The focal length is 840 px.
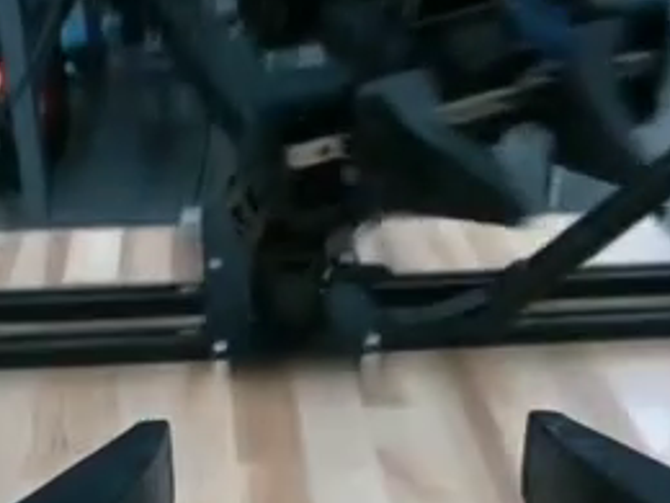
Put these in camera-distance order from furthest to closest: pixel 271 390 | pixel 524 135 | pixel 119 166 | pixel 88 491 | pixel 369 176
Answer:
pixel 119 166, pixel 271 390, pixel 524 135, pixel 369 176, pixel 88 491

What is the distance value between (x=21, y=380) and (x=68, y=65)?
7.840 feet

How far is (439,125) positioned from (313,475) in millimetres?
259

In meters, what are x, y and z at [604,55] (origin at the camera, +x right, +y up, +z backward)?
(0.106, 0.078, -0.349)

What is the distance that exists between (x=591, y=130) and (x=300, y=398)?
0.946 feet

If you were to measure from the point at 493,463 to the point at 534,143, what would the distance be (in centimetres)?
23.1

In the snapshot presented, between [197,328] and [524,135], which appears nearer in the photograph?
[524,135]

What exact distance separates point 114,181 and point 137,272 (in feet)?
5.55

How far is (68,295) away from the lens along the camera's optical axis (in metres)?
0.61

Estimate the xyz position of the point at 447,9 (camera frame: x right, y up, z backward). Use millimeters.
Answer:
(46, 101, -361)

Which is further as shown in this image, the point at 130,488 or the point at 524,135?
the point at 524,135

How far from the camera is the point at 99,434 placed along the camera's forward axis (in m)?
0.52

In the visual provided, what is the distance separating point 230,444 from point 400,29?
0.932ft

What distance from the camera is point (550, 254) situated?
0.60 metres

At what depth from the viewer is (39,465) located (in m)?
0.49

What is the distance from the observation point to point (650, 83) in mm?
391

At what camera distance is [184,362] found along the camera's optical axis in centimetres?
58.6

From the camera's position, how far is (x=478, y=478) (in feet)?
1.68

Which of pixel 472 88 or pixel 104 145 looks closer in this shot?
pixel 472 88

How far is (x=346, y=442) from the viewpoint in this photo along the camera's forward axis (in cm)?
53.2

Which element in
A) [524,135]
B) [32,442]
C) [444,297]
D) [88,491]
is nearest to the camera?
[88,491]

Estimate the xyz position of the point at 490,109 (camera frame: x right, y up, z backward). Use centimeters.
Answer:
(6.5, 5.9, -36.6)

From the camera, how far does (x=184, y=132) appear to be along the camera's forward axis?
8.524 feet
